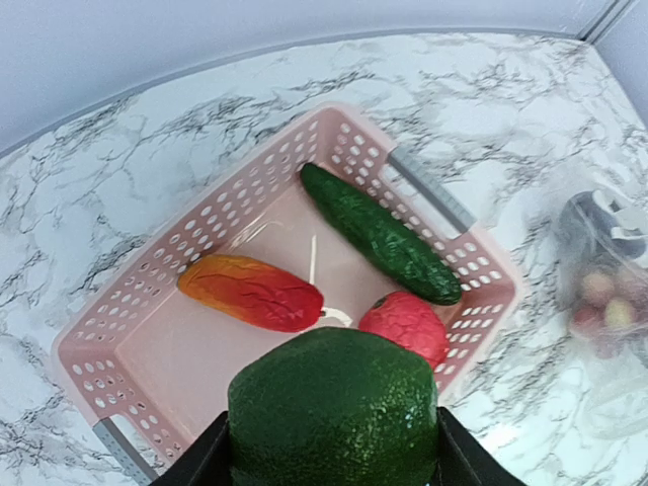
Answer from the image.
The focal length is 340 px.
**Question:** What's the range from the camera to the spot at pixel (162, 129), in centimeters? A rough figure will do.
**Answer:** ~32 cm

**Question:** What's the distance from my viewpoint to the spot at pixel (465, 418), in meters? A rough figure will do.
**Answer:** ~0.28 m

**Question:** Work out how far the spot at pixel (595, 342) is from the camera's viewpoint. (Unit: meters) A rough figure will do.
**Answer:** ~0.31 m

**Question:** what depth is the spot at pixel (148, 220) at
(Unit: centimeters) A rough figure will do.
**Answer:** ~29 cm

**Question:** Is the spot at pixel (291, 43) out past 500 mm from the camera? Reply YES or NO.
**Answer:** NO

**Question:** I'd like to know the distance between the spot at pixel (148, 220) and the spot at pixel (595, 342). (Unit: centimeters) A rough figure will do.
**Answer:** ~50 cm

